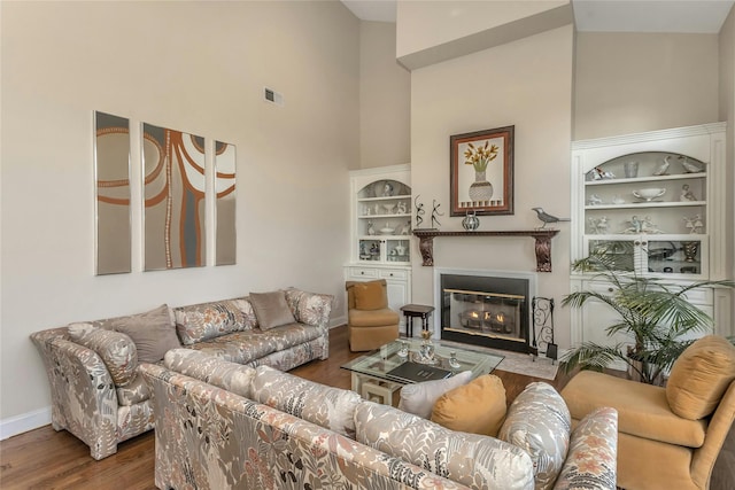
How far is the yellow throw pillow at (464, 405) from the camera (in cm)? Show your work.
Edge pixels: (432, 408), (507, 408)
Actual span ~ 27.9 cm
Apparent span = 507 - 432 = 75 px
Focal length ~ 370 px
Distance from the camera = focal length * actual span / apparent span = 370 * 27.9 / 75 = 137.6 cm
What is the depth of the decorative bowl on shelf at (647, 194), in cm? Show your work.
Edge pixels: (632, 194), (665, 193)
Actual span ~ 35.0 cm
Apparent span = sqrt((665 - 632)**2 + (194 - 193)**2) = 33 px
Distance from the camera = focal length * actual span / apparent span = 370 * 35.0 / 33 = 392.4 cm
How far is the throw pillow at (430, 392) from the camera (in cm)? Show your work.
Edge pixels: (399, 395), (472, 378)
Actual span ~ 30.9 cm
Apparent span = sqrt((472 - 399)**2 + (395 - 378)**2) = 75 px
Distance from the camera = focal length * actual span / apparent span = 370 * 30.9 / 75 = 152.4 cm
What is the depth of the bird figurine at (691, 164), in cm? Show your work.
Edge pixels: (678, 157), (701, 171)
Actual span ~ 27.8 cm
Apparent span = sqrt((701 - 678)**2 + (171 - 157)**2) = 27 px
Distance from the camera = focal length * actual span / apparent span = 370 * 27.8 / 27 = 381.0 cm
